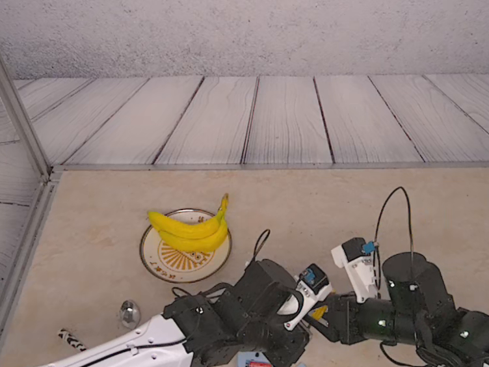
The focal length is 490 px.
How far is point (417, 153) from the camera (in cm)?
125.4
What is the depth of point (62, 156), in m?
1.263
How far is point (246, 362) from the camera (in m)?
0.869
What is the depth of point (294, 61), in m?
1.057
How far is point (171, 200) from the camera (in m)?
1.188
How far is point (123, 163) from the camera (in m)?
1.275
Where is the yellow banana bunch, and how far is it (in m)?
(199, 236), 1.041 m
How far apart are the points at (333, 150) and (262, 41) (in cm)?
35.3
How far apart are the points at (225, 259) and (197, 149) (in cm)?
33.4
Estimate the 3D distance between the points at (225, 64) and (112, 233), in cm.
45.4
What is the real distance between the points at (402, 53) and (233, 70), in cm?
36.1
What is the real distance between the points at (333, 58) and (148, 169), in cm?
53.7
